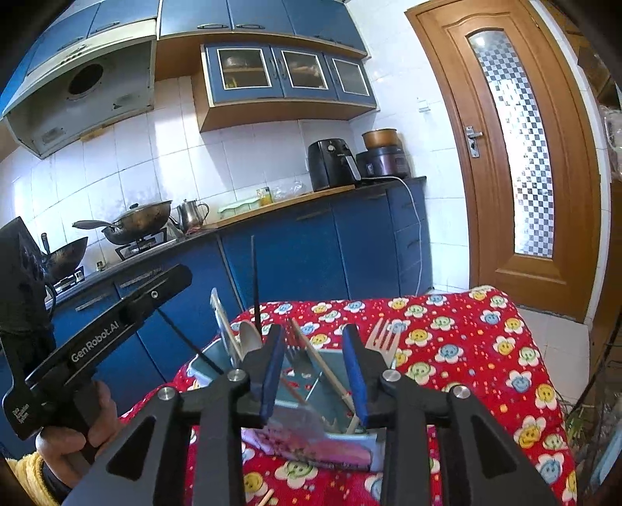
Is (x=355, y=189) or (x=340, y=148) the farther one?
(x=340, y=148)

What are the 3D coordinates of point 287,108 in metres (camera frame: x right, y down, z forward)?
(-0.131, -0.880, 1.081)

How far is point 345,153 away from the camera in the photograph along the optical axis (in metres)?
1.15

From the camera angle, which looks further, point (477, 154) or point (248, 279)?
point (477, 154)

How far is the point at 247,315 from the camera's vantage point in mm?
532

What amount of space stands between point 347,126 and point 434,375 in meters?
1.79

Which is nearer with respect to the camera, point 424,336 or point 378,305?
point 424,336

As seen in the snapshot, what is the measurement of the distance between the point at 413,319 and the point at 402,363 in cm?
10.6

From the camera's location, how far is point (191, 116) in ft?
3.21

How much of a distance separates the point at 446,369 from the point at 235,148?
1.35 meters

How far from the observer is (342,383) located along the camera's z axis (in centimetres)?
20.0

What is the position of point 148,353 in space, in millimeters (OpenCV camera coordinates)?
(-543, 274, 621)

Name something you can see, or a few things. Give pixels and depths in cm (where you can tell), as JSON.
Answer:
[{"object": "wooden chopstick", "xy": [334, 381], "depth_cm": 19.5}, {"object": "metal fork", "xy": [296, 346], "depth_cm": 19.2}, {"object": "yellow sleeve", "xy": [23, 471]}, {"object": "thin black chopstick", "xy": [255, 288]}, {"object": "red flower-print tablecloth", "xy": [467, 350], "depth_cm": 25.9}, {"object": "metal spoon", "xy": [251, 339], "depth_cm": 21.2}]

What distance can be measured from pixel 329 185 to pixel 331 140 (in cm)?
25.6

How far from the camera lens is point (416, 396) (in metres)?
0.07

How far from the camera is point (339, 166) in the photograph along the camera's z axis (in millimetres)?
1154

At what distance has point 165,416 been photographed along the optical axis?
0.05 m

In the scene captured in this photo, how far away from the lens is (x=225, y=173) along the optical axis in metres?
1.16
